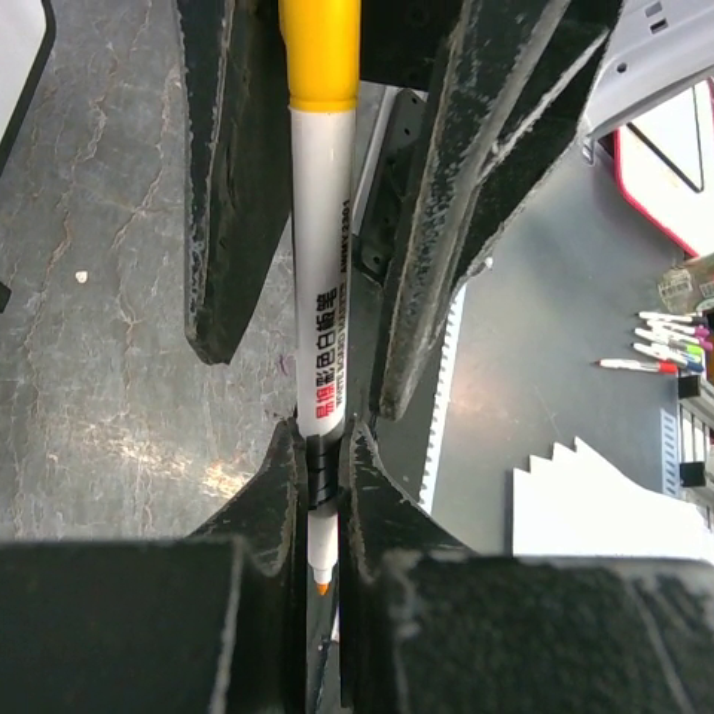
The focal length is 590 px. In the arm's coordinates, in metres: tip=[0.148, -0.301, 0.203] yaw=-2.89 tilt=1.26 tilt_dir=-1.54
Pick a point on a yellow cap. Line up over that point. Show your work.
Yellow cap: pixel (320, 29)
Going straight down, the gripper lands at: (325, 434)
Error right in the image ≈ -0.047 m
Error up in the image ≈ 0.041 m
Image right, in the arm's axes = (cos(yaw), sin(yaw)) = (cos(-2.89), sin(-2.89)) = (-0.969, -0.249)
Image up, in the arm's axes = (-sin(yaw), cos(yaw)) = (0.249, -0.969)
Move = error right * image right + error up * image up = -0.047 * (-0.969, -0.249) + 0.041 * (0.249, -0.969) = (0.056, -0.028) m
New position = tip + move = (0.148, -0.301) + (0.056, -0.028) = (0.204, -0.329) m
Length of the move = sqrt(0.056^2 + (-0.028)^2) = 0.063 m
Lined up before moving (within 0.02 m)? 0.063 >= 0.02, so no
